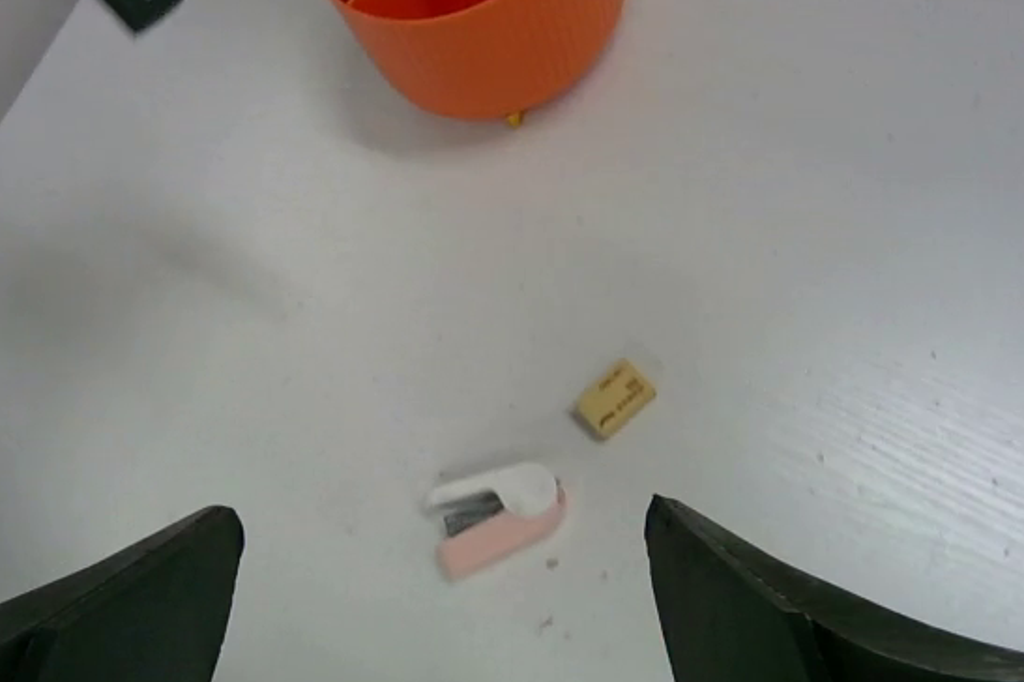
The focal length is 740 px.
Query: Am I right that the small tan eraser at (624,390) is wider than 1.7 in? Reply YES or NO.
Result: NO
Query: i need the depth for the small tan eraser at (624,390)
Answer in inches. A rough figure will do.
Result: 13 in
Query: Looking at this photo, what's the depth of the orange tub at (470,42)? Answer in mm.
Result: 333 mm
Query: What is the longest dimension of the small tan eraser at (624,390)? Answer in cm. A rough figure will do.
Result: 3 cm
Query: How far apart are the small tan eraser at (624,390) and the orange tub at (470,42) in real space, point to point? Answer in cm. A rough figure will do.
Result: 17 cm
